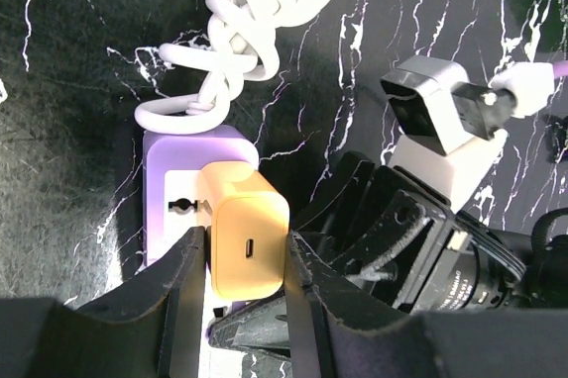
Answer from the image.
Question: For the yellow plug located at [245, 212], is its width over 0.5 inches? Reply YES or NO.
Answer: YES

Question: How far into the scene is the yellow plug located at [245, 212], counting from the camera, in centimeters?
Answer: Around 13.1 centimeters

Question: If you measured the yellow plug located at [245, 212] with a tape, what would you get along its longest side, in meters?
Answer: Around 0.056 meters

